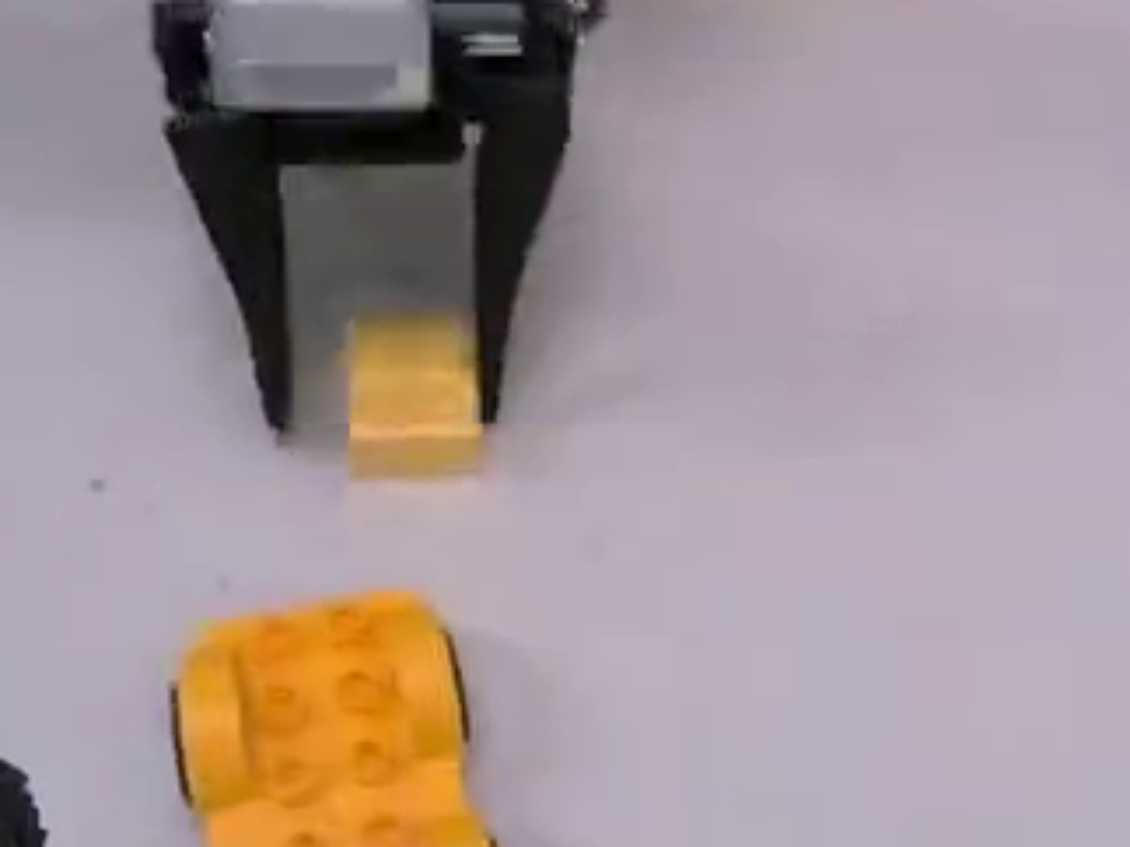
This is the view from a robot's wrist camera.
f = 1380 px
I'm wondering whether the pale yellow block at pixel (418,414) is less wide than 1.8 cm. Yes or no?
no
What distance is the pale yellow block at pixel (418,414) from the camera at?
34.3 cm
